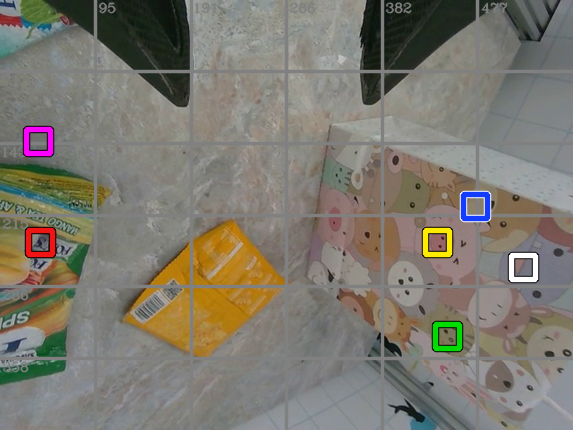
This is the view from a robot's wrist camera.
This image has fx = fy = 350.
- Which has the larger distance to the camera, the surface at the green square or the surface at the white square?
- the surface at the green square
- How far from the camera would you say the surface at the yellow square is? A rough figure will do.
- approximately 310 millimeters
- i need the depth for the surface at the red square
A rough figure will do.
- approximately 214 millimeters
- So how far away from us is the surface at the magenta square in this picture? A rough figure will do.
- approximately 215 millimeters
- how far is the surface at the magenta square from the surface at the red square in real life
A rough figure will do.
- approximately 62 millimeters
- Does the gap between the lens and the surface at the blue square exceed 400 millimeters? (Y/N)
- N
